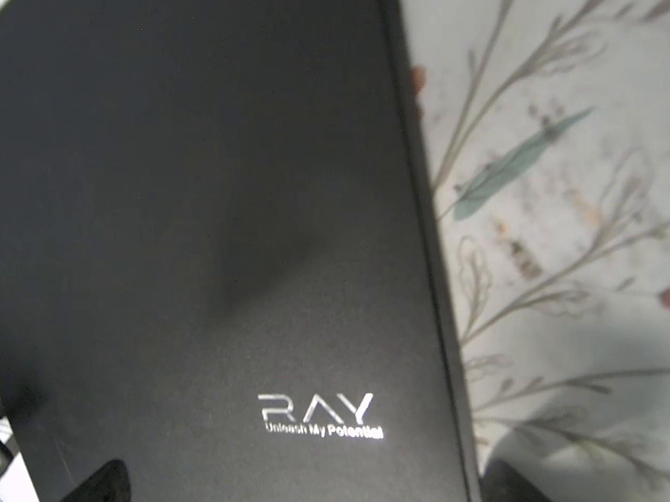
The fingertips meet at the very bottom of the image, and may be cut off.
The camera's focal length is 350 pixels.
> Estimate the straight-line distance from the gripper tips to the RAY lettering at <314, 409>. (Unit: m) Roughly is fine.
That's about 0.02 m.
